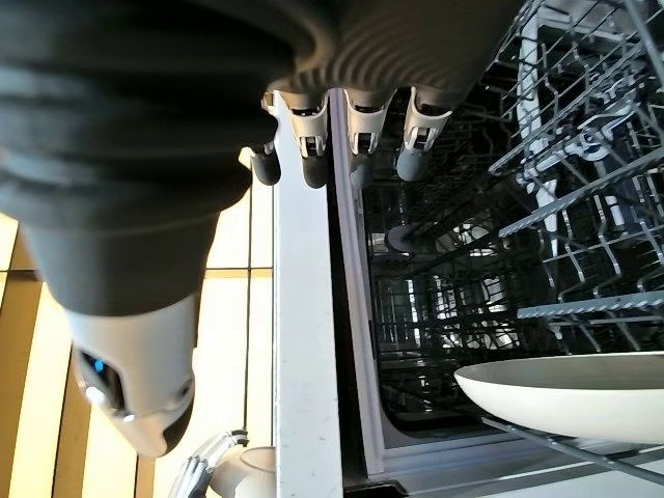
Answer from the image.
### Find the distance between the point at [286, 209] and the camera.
0.231 meters

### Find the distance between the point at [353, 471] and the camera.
0.240 meters

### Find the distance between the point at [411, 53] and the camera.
0.069 meters

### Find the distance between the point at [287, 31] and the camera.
0.054 meters

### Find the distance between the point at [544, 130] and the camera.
0.309 meters

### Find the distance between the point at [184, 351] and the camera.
0.078 meters

